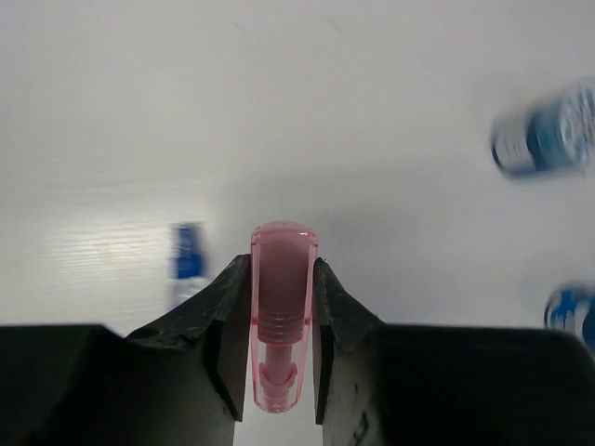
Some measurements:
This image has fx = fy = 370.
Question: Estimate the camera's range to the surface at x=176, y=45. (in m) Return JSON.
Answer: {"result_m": 0.28}

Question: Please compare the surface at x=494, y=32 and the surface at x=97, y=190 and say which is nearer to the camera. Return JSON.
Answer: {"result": "surface at x=97, y=190"}

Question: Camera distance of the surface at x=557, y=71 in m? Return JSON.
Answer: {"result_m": 0.33}

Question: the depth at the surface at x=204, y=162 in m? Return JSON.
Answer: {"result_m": 0.28}

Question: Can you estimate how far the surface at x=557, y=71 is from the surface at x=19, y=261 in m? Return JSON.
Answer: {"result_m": 0.48}

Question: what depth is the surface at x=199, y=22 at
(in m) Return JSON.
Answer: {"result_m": 0.28}

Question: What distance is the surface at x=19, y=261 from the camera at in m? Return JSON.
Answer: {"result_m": 0.26}

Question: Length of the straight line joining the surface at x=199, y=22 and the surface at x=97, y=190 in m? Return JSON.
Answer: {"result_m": 0.15}

